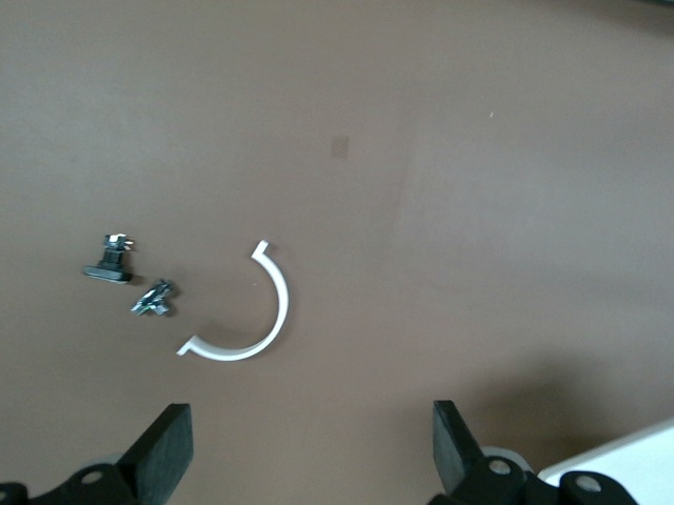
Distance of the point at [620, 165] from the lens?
Around 566 millimeters

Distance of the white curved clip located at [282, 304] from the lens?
Around 565 millimeters

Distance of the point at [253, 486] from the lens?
Around 597 millimeters

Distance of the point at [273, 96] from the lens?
Around 551 millimeters

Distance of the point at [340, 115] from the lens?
Around 555 millimeters

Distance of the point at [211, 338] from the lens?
Around 578 millimeters

